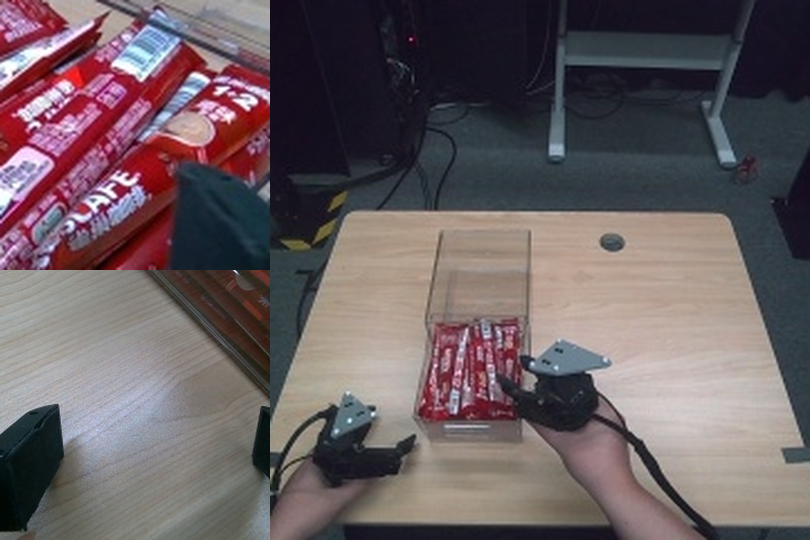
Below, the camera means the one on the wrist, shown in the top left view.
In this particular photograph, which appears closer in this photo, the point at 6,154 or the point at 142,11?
the point at 6,154

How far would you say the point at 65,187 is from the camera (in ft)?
0.459

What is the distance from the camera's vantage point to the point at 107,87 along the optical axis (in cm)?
16.5

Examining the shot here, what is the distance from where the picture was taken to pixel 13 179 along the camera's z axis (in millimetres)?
133

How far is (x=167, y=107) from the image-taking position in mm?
176

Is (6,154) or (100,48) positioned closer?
(6,154)

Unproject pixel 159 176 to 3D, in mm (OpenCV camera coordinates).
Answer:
(6, 10, 135)

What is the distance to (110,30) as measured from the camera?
0.658 ft

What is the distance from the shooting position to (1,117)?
153 mm

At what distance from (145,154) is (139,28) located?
6.8 centimetres

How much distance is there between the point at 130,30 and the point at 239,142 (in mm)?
61

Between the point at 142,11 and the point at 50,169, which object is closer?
the point at 50,169

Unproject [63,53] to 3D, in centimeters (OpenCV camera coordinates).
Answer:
(-2.6, -2.9, 19.4)

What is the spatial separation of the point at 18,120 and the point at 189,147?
49 millimetres

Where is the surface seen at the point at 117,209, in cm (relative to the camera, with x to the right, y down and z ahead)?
(-0.4, 1.7, 12.4)

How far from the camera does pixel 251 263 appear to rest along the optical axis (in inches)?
2.97

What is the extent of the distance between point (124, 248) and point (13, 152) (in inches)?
1.61

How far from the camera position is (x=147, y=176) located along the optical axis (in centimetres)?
13.3

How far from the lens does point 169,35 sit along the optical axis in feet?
0.622

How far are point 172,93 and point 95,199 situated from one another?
0.067 metres

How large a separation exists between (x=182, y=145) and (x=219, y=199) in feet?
0.181
